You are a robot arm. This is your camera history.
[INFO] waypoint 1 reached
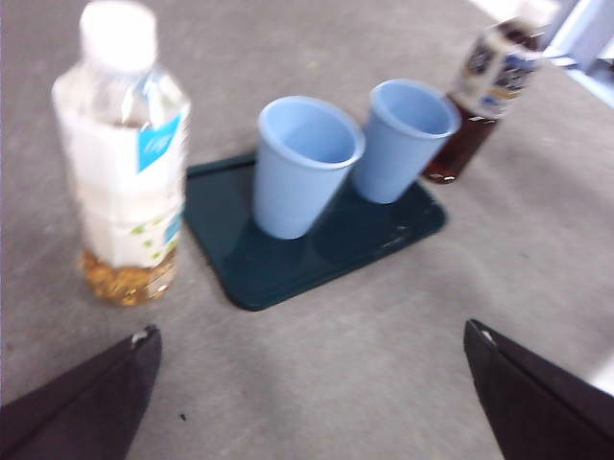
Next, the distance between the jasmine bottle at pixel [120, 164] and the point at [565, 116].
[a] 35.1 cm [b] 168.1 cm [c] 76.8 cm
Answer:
c
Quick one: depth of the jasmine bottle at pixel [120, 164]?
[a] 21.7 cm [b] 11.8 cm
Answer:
a
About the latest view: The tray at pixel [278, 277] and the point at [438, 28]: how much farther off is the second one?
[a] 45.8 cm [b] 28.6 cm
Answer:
a
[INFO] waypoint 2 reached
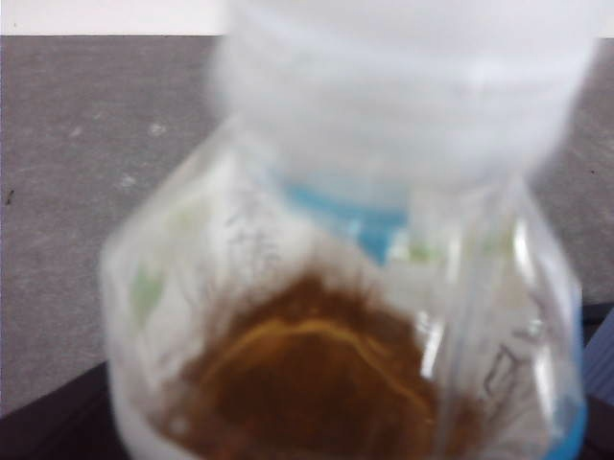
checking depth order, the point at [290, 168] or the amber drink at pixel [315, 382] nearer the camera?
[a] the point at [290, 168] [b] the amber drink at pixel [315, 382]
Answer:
b
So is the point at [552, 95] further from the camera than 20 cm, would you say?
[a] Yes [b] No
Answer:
a
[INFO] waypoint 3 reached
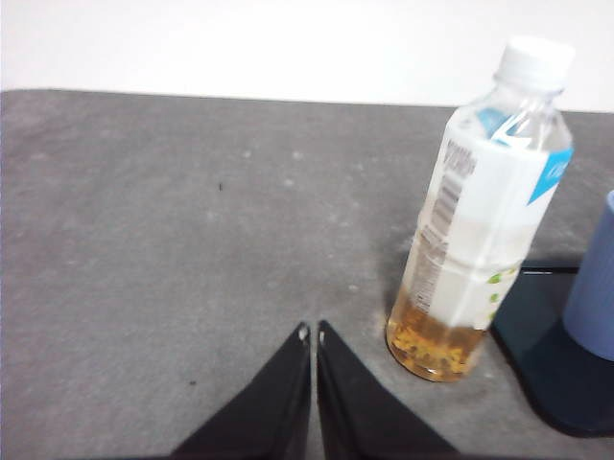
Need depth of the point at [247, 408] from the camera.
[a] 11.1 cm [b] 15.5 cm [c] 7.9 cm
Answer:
c
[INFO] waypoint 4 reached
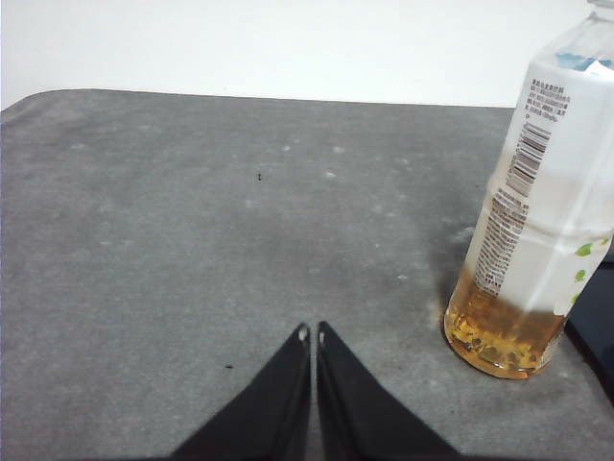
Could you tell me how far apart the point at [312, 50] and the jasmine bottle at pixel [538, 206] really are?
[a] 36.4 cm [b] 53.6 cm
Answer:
b
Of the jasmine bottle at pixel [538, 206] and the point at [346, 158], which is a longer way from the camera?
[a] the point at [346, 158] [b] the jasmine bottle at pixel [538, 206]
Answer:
a
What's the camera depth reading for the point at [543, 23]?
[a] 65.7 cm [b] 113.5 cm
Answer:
a
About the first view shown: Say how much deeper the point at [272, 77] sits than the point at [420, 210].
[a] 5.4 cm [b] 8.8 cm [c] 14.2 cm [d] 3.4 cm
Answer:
b
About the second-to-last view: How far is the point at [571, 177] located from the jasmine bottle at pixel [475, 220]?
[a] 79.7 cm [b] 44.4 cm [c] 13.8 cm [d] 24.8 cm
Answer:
b
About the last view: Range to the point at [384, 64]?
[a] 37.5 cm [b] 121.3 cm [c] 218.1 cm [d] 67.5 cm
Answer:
d
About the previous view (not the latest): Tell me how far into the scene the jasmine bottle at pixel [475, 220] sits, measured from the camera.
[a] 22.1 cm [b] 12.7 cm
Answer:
a
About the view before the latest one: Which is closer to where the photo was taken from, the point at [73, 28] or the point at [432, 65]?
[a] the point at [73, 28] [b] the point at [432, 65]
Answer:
a
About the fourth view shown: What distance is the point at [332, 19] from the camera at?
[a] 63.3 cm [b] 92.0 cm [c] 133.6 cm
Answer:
a
